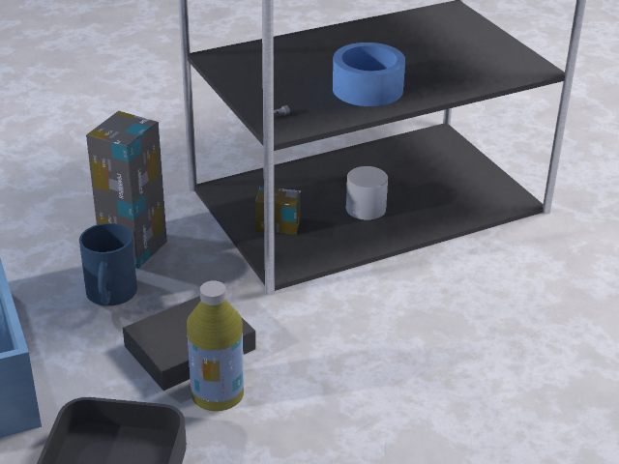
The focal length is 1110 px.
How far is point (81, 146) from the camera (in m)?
1.87
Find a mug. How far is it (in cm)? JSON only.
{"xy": [109, 268], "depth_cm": 149.2}
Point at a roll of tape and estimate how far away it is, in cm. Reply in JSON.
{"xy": [368, 82], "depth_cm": 149.0}
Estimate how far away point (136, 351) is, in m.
1.43
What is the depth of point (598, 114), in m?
1.99
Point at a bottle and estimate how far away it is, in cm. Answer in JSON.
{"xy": [215, 350], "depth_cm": 130.8}
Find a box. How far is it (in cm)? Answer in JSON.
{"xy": [129, 180], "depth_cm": 151.1}
